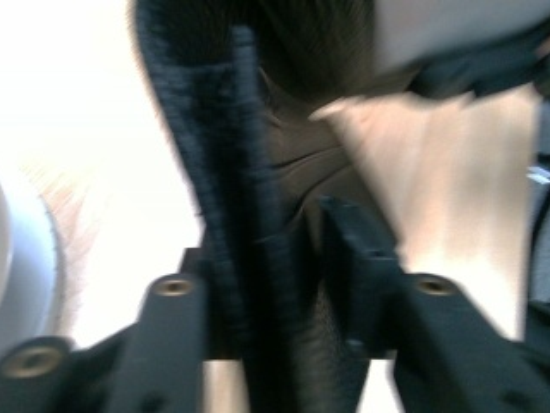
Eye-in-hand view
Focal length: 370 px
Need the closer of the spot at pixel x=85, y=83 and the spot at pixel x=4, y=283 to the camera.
spot at pixel x=4, y=283
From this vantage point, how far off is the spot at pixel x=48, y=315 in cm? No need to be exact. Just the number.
16
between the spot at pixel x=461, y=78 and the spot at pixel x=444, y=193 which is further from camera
spot at pixel x=444, y=193
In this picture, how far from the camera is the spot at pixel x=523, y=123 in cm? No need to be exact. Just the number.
32
